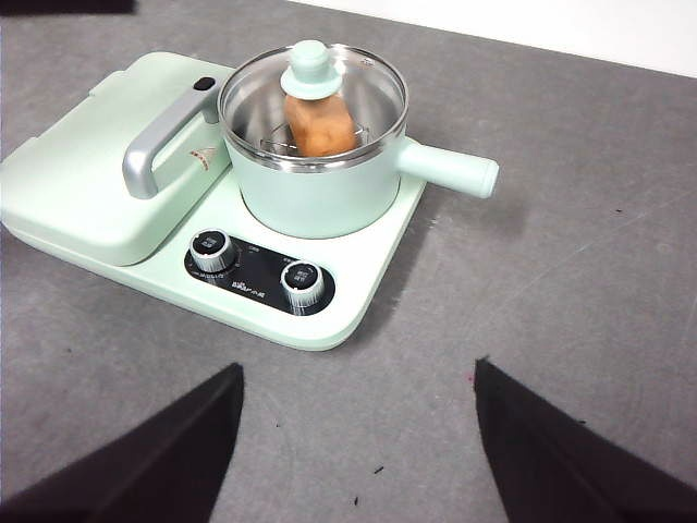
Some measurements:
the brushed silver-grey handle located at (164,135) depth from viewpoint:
407 millimeters
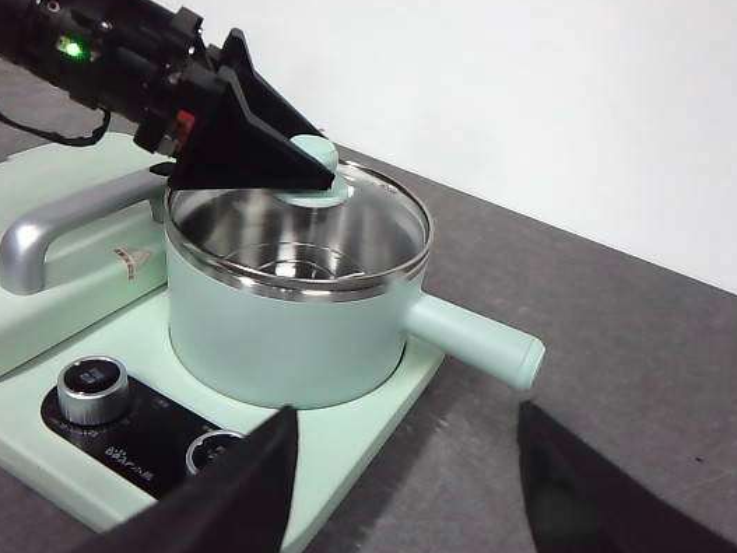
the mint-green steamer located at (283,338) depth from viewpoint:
336 millimeters
